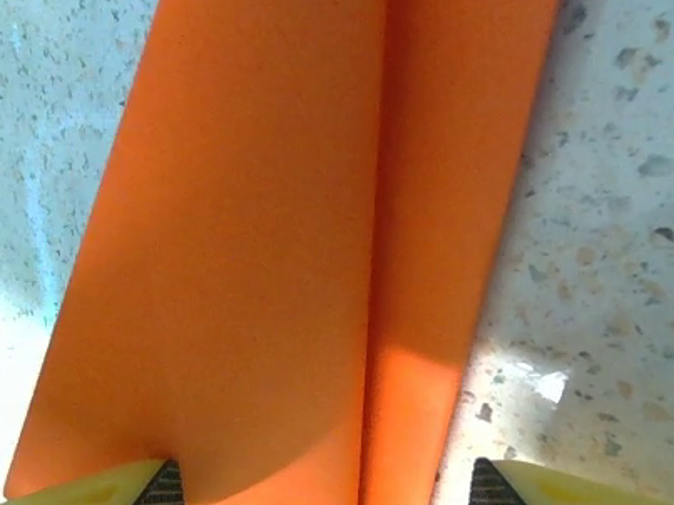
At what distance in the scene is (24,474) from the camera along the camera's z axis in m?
0.09

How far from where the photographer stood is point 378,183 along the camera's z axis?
0.334ft

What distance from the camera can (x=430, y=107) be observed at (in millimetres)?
93

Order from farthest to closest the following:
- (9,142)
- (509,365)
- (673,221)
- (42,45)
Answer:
(9,142) > (42,45) > (509,365) > (673,221)

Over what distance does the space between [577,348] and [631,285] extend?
12mm

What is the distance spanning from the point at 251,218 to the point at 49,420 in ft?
0.14

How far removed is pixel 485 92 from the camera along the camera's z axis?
0.287 feet

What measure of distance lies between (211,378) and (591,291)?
0.05 metres

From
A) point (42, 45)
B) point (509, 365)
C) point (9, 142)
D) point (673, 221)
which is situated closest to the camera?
point (673, 221)

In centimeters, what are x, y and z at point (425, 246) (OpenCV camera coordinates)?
(1.3, -0.1, 9.9)

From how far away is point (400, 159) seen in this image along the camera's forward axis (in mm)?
98

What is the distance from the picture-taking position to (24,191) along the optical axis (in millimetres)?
217

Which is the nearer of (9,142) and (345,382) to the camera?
(345,382)

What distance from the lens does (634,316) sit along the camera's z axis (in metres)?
0.09

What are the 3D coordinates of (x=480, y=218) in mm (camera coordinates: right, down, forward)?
(20, -5, 94)

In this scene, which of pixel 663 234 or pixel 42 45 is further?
pixel 42 45

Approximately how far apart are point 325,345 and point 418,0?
0.163 ft

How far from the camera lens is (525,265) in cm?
9.4

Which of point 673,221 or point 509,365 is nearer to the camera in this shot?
point 673,221

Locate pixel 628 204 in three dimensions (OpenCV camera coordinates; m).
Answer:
(0.036, -0.006, 0.082)

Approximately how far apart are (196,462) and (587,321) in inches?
2.29

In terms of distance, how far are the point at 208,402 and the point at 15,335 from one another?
19.9 cm

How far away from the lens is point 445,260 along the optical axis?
0.322 feet
